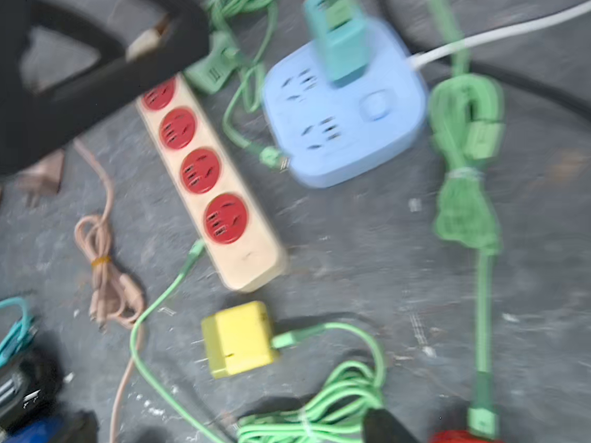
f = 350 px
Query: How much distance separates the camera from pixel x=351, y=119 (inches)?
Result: 10.0 inches
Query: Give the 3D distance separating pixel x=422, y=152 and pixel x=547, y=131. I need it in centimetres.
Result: 7.0 centimetres
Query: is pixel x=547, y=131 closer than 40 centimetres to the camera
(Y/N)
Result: Y
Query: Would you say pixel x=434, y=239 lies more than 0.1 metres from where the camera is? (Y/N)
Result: Y
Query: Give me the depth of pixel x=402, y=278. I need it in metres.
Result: 0.255 metres
